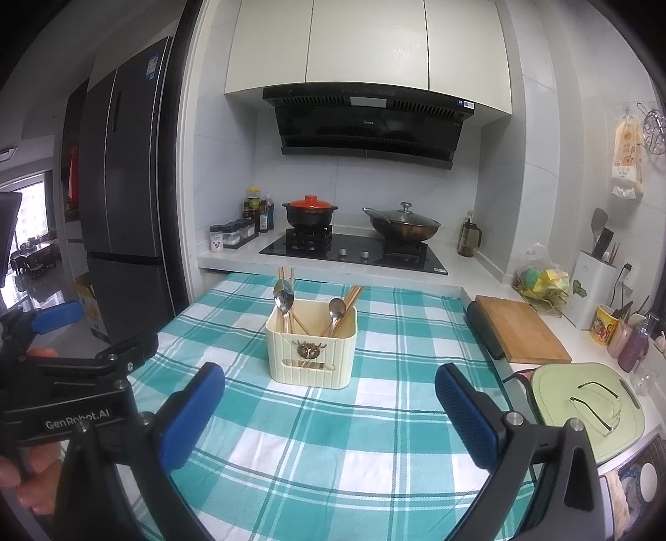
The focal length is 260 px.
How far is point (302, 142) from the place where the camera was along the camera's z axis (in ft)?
3.66

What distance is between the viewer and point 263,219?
1.29 metres

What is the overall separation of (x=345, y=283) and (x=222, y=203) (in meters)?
0.67

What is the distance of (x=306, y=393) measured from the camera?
1.459ft

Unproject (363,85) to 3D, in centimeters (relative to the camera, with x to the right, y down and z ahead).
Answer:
(13.2, -77.9, 75.1)

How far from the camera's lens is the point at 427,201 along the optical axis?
1224mm

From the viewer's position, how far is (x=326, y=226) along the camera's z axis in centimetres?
111.4

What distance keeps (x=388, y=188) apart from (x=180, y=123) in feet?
3.35

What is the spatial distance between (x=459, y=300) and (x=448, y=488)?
657mm

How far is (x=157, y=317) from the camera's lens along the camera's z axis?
3.384 feet

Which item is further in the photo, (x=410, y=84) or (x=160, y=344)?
(x=410, y=84)

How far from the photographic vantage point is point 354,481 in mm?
286

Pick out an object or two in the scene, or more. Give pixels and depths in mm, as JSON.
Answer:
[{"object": "hob", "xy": [354, 250], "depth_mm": 1073}, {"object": "cutting board", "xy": [520, 329], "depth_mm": 514}]

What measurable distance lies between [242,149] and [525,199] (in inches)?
50.80

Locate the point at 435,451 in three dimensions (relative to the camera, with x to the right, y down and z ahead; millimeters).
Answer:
(172, 264, 324)

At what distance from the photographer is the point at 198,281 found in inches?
37.50

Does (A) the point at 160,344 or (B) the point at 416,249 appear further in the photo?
(B) the point at 416,249

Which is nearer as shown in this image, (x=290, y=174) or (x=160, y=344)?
(x=160, y=344)
